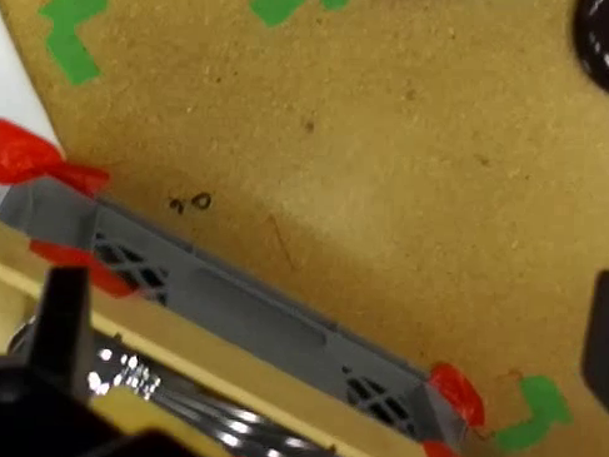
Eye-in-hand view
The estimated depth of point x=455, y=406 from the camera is 70.2 centimeters.
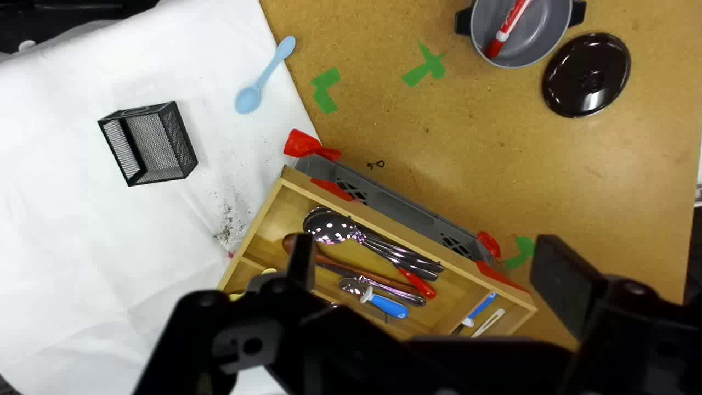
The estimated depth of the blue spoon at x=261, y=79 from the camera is 62.3 centimeters.
